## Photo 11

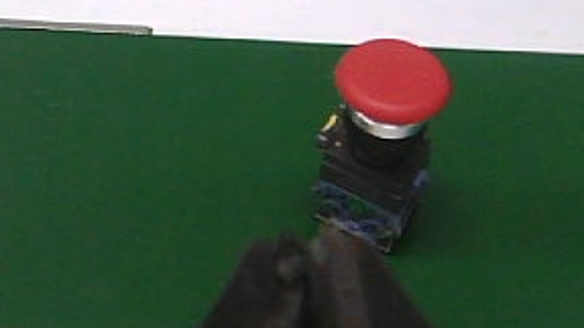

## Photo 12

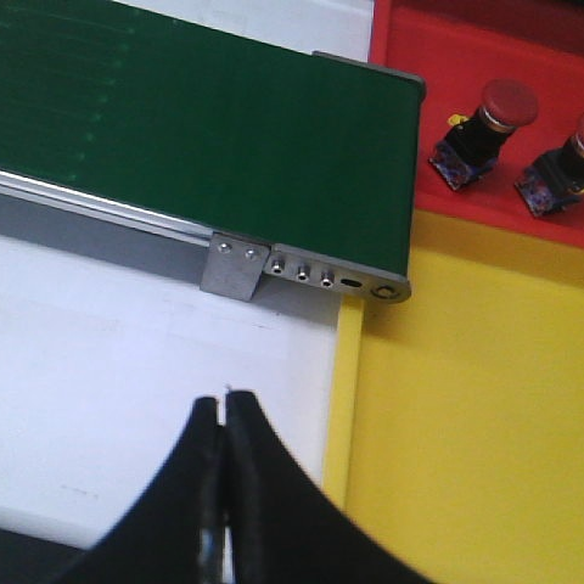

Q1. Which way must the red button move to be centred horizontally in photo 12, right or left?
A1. left

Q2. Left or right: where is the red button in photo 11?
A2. right

